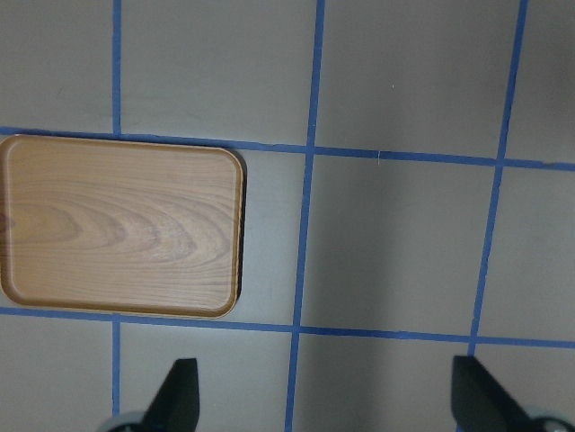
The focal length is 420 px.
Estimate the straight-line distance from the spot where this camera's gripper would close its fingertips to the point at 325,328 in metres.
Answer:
0.413

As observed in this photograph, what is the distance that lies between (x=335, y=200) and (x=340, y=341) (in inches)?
7.60

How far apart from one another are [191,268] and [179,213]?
0.074 metres

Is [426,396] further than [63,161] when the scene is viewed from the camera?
Yes

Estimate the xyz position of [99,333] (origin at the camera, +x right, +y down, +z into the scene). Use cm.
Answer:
(-25.9, 15.9, 56.0)

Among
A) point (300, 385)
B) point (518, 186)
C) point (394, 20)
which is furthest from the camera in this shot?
point (300, 385)

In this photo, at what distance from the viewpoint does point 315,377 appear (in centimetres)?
57.2

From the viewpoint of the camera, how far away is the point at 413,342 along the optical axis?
56.5cm

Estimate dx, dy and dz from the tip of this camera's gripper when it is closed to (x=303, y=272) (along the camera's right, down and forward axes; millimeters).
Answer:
(4, 17, 388)

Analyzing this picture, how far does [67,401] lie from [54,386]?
28 mm

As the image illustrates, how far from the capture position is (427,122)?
51.9cm

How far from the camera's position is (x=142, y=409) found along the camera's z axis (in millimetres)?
578

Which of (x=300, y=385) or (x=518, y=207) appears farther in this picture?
(x=300, y=385)

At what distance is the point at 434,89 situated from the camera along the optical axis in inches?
20.17

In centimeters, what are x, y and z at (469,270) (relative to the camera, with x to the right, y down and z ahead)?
(23.5, 7.3, 54.9)

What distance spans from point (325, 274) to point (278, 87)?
24.5 centimetres

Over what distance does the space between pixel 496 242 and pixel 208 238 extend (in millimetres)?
375

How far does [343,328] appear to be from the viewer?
0.561 metres

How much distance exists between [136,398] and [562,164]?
64.7 cm

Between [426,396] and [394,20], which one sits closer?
[394,20]

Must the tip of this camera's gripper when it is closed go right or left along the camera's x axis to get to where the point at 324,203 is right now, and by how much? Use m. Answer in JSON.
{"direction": "right", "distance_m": 0.031}

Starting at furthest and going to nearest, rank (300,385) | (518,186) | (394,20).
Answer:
1. (300,385)
2. (518,186)
3. (394,20)

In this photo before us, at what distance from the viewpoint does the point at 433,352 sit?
567 mm

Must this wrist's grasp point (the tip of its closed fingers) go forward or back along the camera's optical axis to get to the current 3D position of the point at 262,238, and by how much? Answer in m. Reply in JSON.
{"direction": "forward", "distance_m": 0.380}

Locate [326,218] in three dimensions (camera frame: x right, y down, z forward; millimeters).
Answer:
(45, 4, 537)

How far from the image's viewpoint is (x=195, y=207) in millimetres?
531

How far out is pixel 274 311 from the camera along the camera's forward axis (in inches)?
21.91
